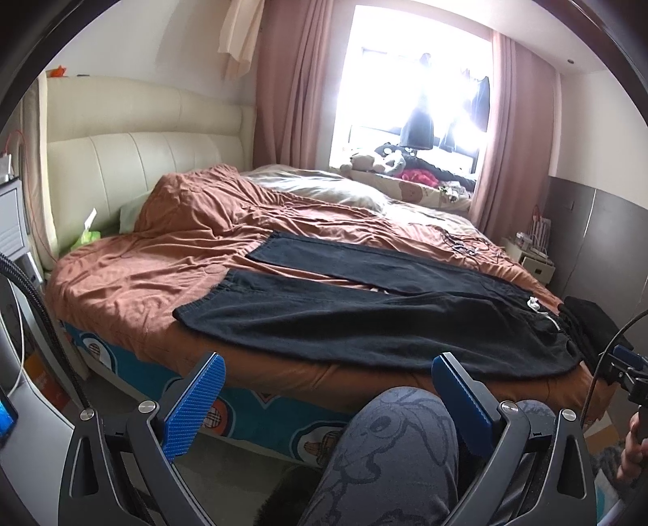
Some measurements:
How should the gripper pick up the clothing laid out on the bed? Pinch the fabric gently and lift slowly
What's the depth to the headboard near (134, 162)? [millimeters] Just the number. 687
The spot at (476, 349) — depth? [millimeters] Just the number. 404
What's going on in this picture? A gripper with blue pads is held in front of a bed in a bright bedroom, where a pair of dark pants is spread over rumpled covers.
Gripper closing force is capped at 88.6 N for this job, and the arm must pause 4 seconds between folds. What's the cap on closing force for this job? The closing force is capped at 88.6 N.
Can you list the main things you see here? Bed, headboard, pants, curtains, window, nightstand, gripper jaws
